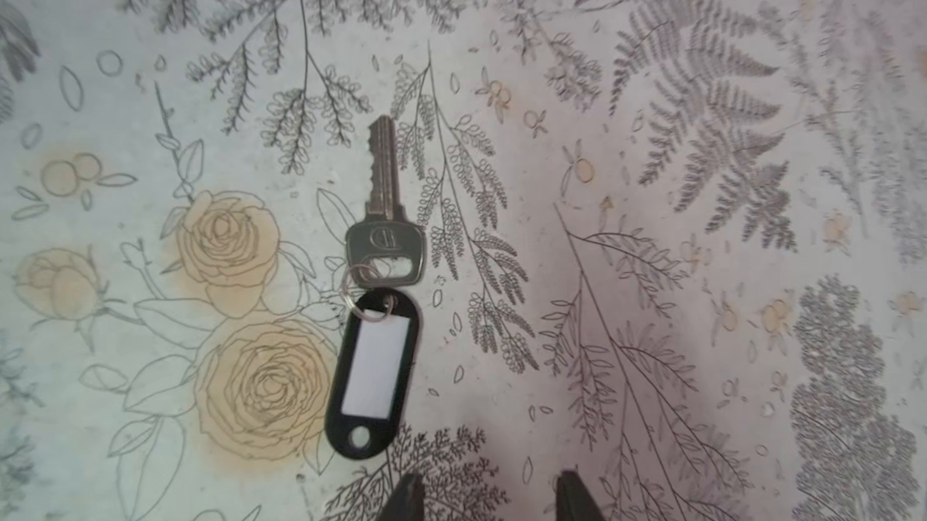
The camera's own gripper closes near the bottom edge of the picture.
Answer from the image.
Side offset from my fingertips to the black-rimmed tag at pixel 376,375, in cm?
Left by 3.3 cm.
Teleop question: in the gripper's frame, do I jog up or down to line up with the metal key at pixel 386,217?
Up.
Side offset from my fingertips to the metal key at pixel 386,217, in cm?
Left by 3.2 cm.
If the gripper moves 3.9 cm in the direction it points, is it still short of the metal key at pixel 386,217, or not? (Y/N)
Y.
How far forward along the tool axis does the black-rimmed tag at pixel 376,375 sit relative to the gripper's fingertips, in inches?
1.6 in.
